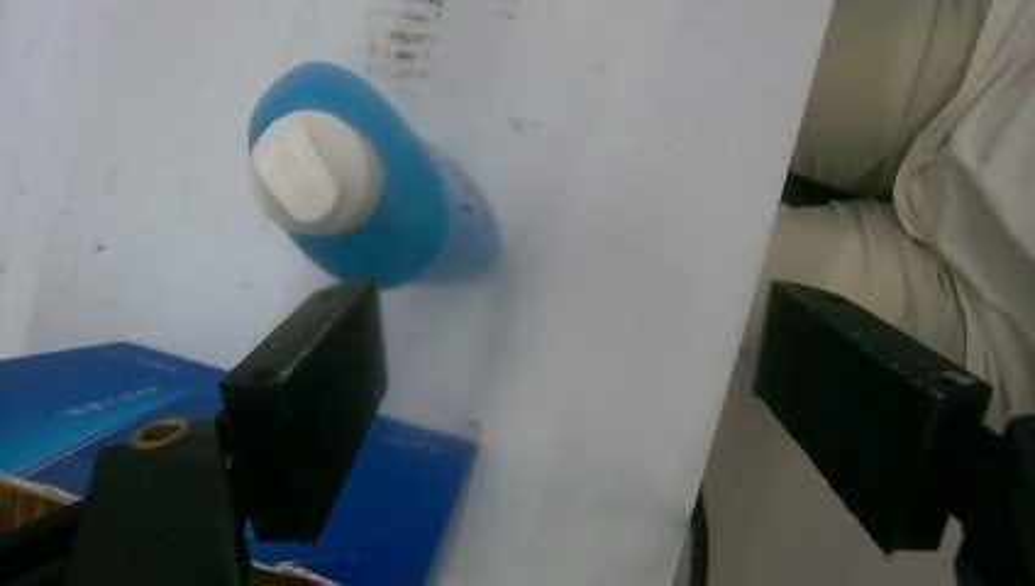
Suppose a toy car drives from the white cap near x=313, y=157 straight to the photo's left side. Does it have to cross the middle of the photo?
Answer:
no
Starting from the centre of the picture, which direction leads away from the white cap near x=313, y=157, left or right?
Answer:
right
